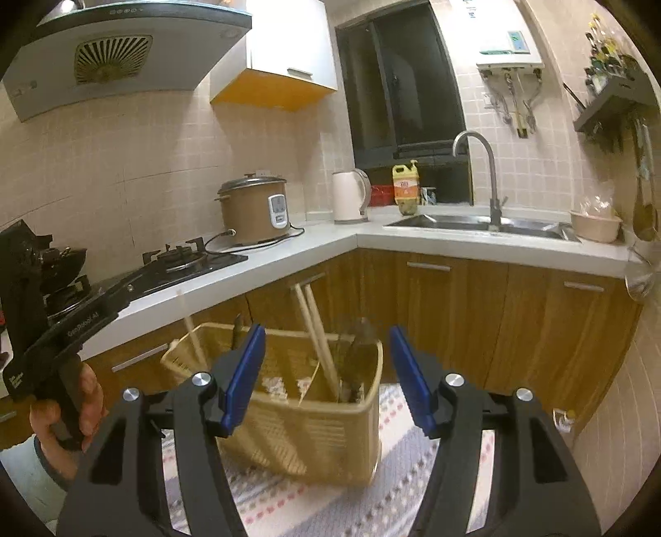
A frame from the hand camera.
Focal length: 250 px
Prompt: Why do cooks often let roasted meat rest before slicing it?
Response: Resting helps the meat hold on to its juices when it is cut.

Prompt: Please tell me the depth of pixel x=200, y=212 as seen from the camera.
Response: 39.7in

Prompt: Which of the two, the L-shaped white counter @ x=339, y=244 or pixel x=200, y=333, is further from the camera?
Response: the L-shaped white counter @ x=339, y=244

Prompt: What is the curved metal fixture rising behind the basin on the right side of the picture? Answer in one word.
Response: Faucet

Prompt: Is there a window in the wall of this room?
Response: Yes, there is a dark window in the back wall.

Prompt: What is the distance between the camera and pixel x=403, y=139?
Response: 50.0in

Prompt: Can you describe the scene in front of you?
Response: I'm looking at a kitchen with wood-fronted cabinets, a pale worktop and tiled walls. Close to my gripper is a yellow basket holding some utensils, on a patterned cloth. Further back there are a gas stove, a cooker, a kettle and a sink, and a person's hand is holding a black device at the left.

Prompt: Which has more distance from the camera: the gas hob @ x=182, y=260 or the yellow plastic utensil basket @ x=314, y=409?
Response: the gas hob

